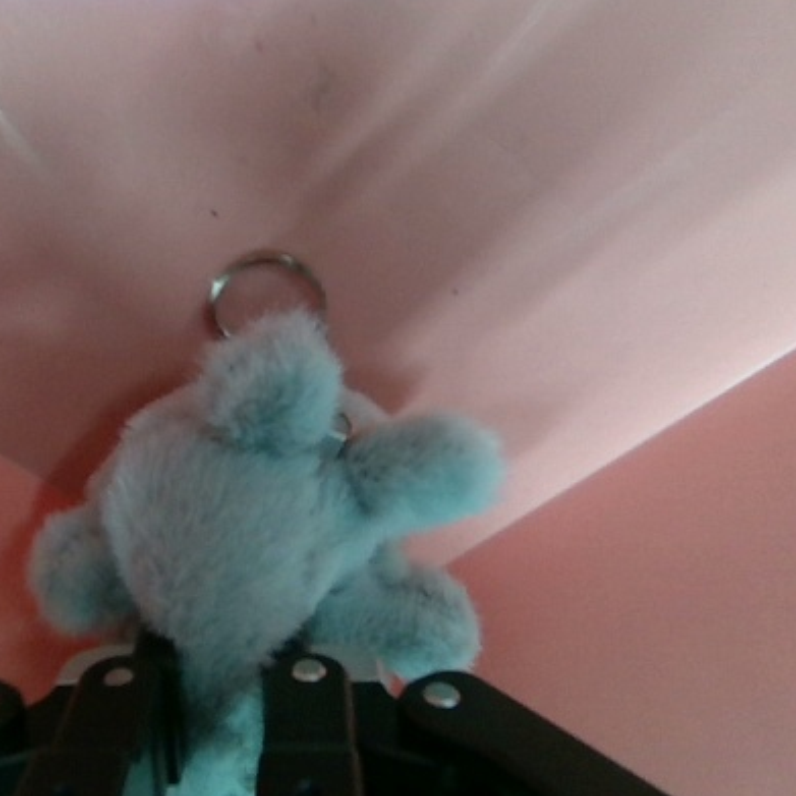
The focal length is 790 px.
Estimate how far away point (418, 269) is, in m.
0.167
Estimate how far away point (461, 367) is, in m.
0.184
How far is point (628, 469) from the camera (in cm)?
20.6
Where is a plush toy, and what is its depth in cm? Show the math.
Location: (241, 528)
Endpoints: (157, 632), (465, 419)
Size in pixels = sqrt((465 - 157)^2 + (632 - 419)^2) = 374 px
Real size: about 6.4 cm
Depth = focal length * real size / size in pixels = 790 * 6.4 / 374 = 13.5 cm
